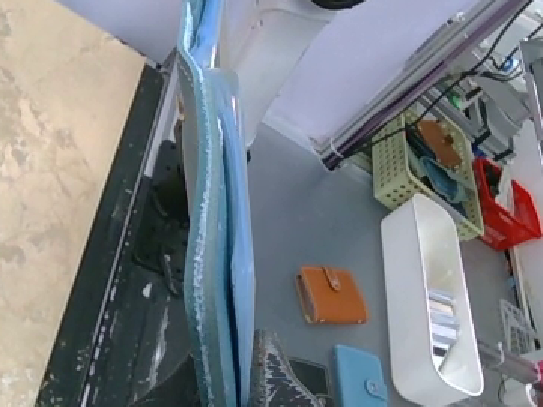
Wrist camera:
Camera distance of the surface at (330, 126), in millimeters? 992 mm.
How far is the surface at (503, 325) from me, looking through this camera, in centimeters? 277.5 cm.
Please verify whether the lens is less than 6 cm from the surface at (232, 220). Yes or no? No.
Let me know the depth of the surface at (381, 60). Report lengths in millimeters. 895 mm.
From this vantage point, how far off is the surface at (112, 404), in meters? 0.535 m.
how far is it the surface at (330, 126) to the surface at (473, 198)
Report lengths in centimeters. 32.7 cm.
